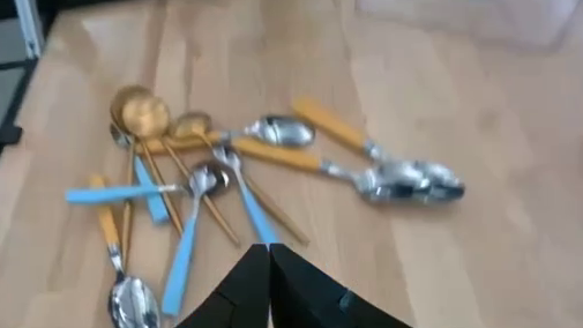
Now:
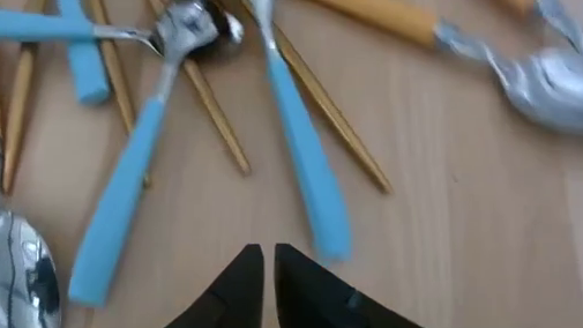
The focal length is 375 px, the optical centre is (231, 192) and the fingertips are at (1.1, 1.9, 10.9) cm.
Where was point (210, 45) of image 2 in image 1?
[214, 187]
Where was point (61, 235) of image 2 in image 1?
[153, 285]
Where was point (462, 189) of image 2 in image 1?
[343, 237]
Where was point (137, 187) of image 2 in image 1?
[188, 260]
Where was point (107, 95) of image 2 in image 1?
[168, 218]
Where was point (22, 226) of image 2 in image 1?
[136, 283]
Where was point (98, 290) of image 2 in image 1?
[175, 308]
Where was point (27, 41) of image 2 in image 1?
[127, 198]
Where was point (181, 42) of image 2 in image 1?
[200, 188]
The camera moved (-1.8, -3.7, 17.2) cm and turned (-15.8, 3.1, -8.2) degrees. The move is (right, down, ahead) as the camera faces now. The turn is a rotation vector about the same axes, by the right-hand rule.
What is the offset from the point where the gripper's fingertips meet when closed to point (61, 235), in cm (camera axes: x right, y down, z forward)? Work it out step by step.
Match in image 1: (153, 285)
Lens distortion: small
Corrected for the turn = (153, 285) rotated by (15.8, -3.1, 8.2) degrees = (129, 167)
Shift in x = 129 - 61 = 68 px
Pixels from centre = 129 - 231 = -102 px
Depth = (focal length * move right - pixels from centre * move ahead) / shift = (375 * (-1.8) - (-102) * 17.2) / 68 = (-675 - (-1754.4)) / 68 = 1079.4 / 68 = 15.9 cm
Right of the camera = (x - centre x) * depth / focal length = (61 - 231) * 15.9 / 375 = -7.2 cm
Down from the camera = (y - centre y) * depth / focal length = (235 - 192) * 15.9 / 375 = 1.8 cm
From the fingertips = (right, down, depth) - fingertips = (-7.2, 1.8, 15.9) - (1.1, 1.9, 10.9) = (-8.3, -0.1, 5.0) cm
Would closing now pinch that exact spot? no
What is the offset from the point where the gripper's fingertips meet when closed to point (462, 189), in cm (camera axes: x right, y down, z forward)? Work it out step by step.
Match in image 1: (343, 237)
Lens distortion: small
Corrected for the turn = (343, 237) rotated by (15.8, -3.1, 8.2) degrees = (321, 147)
Shift in x = 321 - 462 = -141 px
Pixels from centre = 321 - 231 = 90 px
Depth = (focal length * move right - pixels from centre * move ahead) / shift = (375 * (-1.8) - 90 * 17.2) / (-141) = (-675 - 1548) / (-141) = -2223 / (-141) = 15.8 cm
Right of the camera = (x - centre x) * depth / focal length = (462 - 231) * 15.8 / 375 = 9.7 cm
Down from the camera = (y - centre y) * depth / focal length = (189 - 192) * 15.8 / 375 = -0.1 cm
From the fingertips = (right, down, depth) - fingertips = (9.7, -0.1, 15.8) - (1.1, 1.9, 10.9) = (8.6, -2.0, 4.9) cm
Would closing now pinch that exact spot? no
